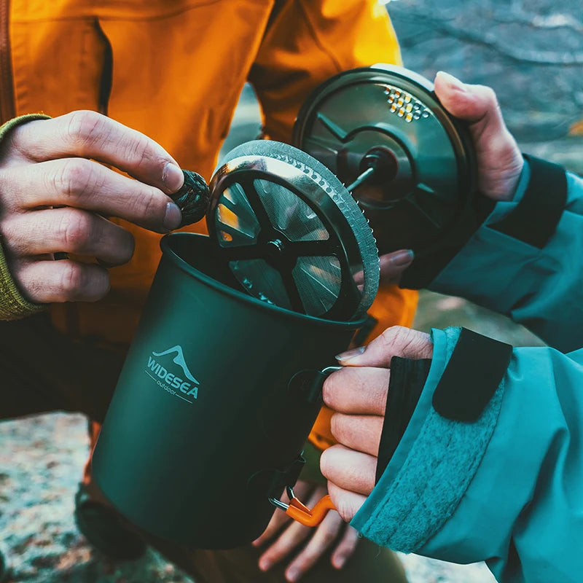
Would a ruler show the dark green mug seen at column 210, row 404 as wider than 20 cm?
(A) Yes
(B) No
(B)
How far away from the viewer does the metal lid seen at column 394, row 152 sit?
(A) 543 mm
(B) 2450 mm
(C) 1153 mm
(A)
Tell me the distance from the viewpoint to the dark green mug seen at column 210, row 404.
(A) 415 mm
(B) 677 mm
(A)
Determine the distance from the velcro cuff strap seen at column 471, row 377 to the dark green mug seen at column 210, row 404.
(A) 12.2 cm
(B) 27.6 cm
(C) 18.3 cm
(A)
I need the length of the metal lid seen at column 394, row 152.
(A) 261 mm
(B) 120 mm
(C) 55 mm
(B)
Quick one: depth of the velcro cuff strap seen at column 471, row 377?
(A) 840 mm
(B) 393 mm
(B)
